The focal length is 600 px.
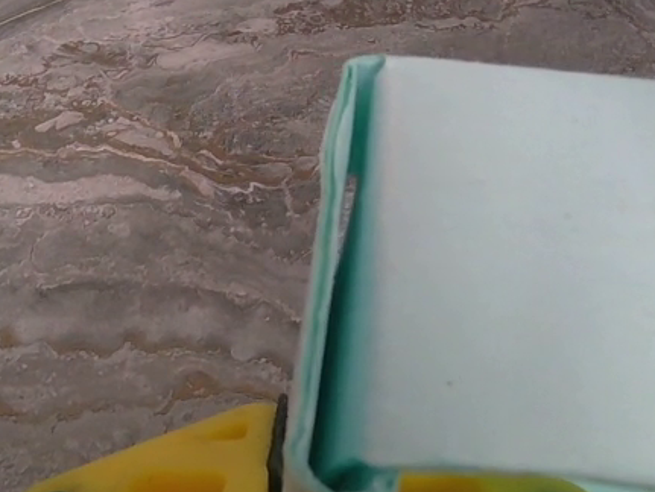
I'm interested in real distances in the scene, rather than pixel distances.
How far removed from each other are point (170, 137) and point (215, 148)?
16mm

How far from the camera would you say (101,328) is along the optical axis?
0.153 metres

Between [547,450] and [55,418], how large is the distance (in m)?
0.126

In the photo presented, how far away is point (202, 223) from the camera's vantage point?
0.178 m

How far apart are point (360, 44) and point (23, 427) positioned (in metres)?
0.186

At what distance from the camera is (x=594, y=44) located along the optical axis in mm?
255

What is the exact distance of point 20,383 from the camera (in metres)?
0.142

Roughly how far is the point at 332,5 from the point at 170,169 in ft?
0.403

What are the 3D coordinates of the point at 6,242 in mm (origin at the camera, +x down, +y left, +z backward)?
(-1, 93, -168)

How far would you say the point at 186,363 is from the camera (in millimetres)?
149

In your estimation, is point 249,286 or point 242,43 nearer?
point 249,286

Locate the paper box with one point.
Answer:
[532, 286]

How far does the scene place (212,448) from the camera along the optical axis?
0.243 feet

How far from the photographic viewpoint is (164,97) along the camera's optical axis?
215 mm

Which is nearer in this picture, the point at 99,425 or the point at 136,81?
the point at 99,425

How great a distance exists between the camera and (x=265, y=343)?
15.4cm

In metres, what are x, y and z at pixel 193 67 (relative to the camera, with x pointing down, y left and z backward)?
(-0.070, 0.052, -0.228)

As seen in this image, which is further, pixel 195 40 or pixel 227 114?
pixel 195 40
